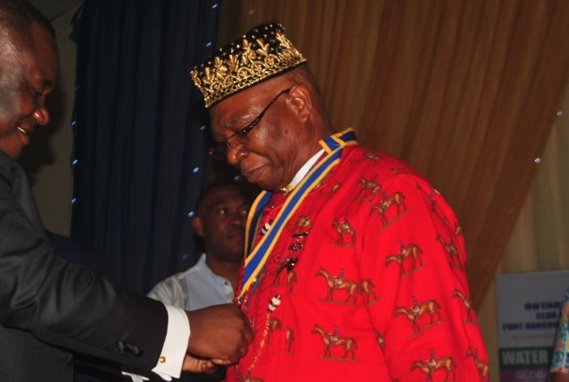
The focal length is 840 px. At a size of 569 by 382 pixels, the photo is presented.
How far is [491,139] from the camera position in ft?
12.7

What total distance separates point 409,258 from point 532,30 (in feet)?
7.44

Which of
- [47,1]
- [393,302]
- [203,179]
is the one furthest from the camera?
[47,1]

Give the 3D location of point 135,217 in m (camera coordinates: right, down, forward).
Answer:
(-0.97, 0.17, 5.39)

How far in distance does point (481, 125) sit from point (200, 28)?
2.14 m

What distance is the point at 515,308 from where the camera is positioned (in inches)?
158

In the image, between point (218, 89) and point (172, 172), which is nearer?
point (218, 89)

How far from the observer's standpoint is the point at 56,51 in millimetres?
2312

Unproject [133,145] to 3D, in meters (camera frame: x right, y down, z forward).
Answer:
(-1.01, -0.30, 5.55)

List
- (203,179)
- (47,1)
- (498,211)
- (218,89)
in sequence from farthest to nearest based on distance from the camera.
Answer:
(47,1) → (203,179) → (498,211) → (218,89)

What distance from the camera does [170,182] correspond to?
523 centimetres

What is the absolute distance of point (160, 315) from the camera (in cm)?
204

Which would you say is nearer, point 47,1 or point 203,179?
point 203,179

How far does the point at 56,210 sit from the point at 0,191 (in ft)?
15.2

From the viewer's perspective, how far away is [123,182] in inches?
219

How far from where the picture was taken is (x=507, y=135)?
12.6 feet

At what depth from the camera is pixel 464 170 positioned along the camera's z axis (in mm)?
3882

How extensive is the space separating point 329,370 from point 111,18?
4551mm

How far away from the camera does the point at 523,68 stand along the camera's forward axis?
12.6 ft

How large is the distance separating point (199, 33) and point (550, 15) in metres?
2.29

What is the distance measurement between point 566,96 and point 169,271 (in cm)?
248

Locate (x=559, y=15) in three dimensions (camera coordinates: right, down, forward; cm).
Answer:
(121, -77, 377)

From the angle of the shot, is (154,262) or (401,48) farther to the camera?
(154,262)
